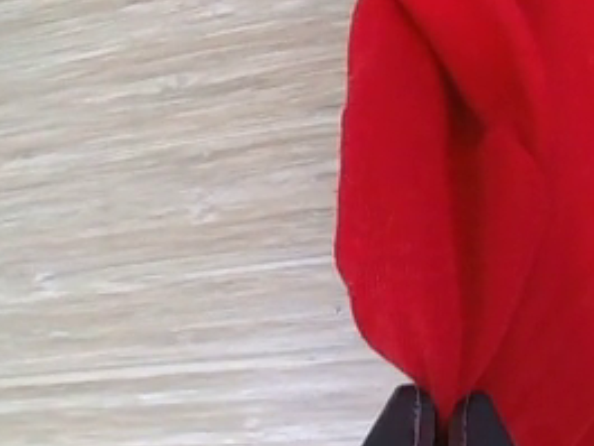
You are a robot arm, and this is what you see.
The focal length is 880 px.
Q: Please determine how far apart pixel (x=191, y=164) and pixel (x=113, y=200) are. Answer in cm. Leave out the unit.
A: 3.7
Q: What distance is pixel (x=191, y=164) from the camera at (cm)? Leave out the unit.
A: 34.6
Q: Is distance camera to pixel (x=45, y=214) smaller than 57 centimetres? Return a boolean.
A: True
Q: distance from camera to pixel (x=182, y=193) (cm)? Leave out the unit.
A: 34.8
